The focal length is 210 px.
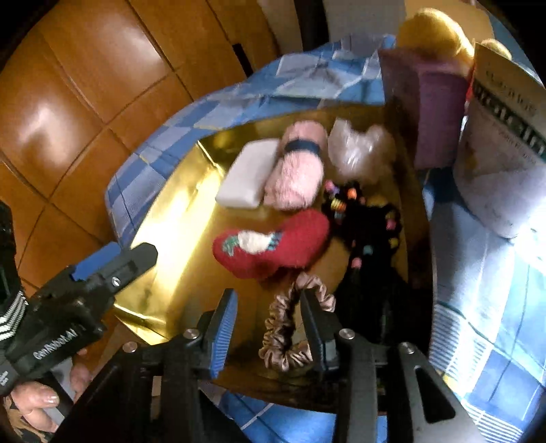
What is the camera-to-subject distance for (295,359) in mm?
128

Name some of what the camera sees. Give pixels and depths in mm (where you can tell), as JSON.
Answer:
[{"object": "white foam block", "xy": [246, 177], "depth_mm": 230}, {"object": "protein tub", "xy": [502, 136]}, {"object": "pink fluffy roll", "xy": [297, 174], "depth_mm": 176}, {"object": "gold tray", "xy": [177, 211], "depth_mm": 274}, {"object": "red plush sock", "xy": [273, 242], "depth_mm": 146}, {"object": "beige scrunchie", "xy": [280, 327], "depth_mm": 149}]

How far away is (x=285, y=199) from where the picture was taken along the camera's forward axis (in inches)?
7.06

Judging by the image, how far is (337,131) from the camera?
6.97 inches

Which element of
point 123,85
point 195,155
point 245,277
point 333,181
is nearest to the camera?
point 245,277

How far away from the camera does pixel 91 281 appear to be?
3.20 inches

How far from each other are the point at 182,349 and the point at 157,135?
0.78 m

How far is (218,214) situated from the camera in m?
0.25

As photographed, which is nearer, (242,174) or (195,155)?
(242,174)

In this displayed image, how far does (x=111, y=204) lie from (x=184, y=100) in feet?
2.10

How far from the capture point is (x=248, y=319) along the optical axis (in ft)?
0.56

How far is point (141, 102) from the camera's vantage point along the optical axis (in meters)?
0.63

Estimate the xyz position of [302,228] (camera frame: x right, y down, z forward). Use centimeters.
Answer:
(2.6, -0.7, 15.9)

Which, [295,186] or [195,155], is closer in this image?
[295,186]

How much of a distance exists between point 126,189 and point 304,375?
562mm

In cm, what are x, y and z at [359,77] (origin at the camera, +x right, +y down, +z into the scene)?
(20.8, -36.5, 33.8)

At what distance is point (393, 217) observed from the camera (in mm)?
128

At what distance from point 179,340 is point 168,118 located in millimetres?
1001
